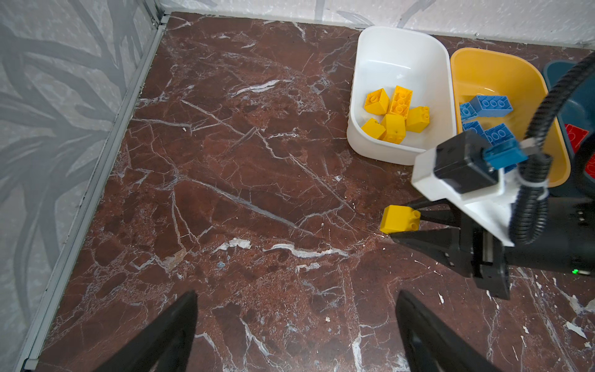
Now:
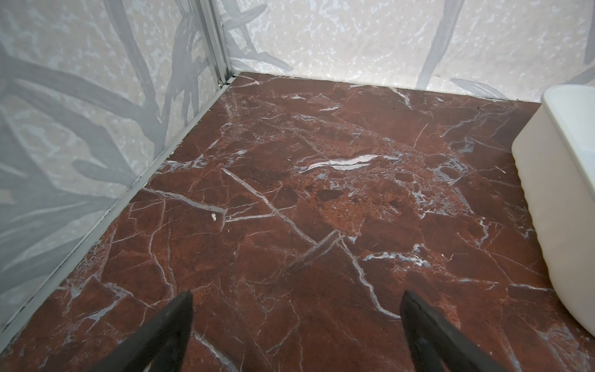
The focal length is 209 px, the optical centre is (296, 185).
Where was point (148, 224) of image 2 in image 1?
[146, 138]
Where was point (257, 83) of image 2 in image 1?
[188, 24]
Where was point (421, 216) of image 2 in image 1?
[299, 113]
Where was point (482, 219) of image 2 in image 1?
[329, 111]
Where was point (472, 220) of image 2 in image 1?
[324, 112]
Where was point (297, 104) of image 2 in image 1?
[224, 43]
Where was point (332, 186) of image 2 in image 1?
[252, 103]
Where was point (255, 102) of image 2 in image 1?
[191, 44]
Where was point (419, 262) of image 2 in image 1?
[294, 135]
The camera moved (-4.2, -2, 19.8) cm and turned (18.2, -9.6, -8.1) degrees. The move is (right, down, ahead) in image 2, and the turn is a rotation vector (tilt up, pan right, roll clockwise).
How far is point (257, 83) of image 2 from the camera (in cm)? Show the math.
Match in image 1: (188, 24)
Lens distortion: small, but non-square pixels can throw off triangulation
Depth ≈ 37.6 cm
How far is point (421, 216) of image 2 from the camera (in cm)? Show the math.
Match in image 1: (299, 113)
Lens distortion: small
With the camera's turn undone = (299, 113) rotated by (-18.2, 9.6, 8.1) degrees = (339, 185)
Parallax in x = 339 − 421 = -82 px
Pixels from centre = 339 − 296 = 43 px
Depth = (focal length × move right − pixels from centre × move ahead) / parallax = (209 × (-4.2) − 43 × 19.8) / (-82) = (-877.8 − 851.4) / (-82) = -1729.2 / (-82) = 21.1 cm
